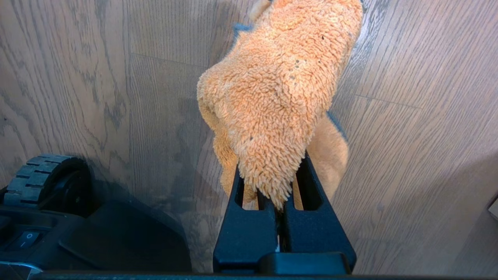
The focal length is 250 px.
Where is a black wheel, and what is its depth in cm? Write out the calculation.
Pixel: (49, 167)
Edges: (33, 157), (50, 195)
Size in pixels = sqrt((50 - 33)**2 + (195 - 157)**2) = 42 px
Physical size ~ 7.1 cm
Distance from the camera = focal length * physical size / size in pixels = 250 * 7.1 / 42 = 42.3 cm
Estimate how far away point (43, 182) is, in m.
0.39
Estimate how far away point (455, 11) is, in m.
0.38
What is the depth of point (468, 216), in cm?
51.3
